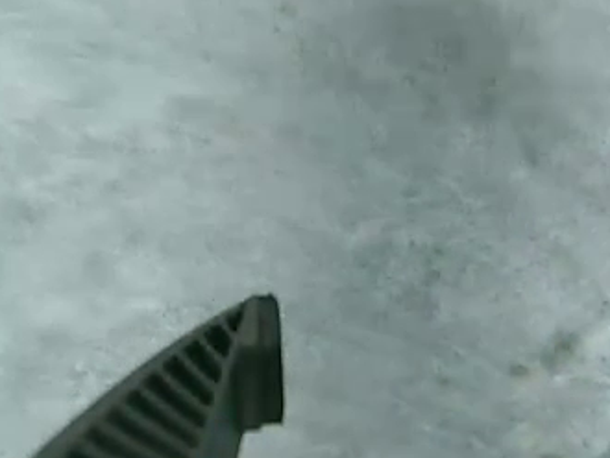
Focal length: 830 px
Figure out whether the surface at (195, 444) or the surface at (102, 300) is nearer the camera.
the surface at (195, 444)
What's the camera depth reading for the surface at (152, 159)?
about 9.7 inches
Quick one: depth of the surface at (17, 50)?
about 9.9 inches
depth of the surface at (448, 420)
about 9.4 inches
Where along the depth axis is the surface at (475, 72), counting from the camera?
about 9.7 inches
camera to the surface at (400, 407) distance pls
about 9.4 inches
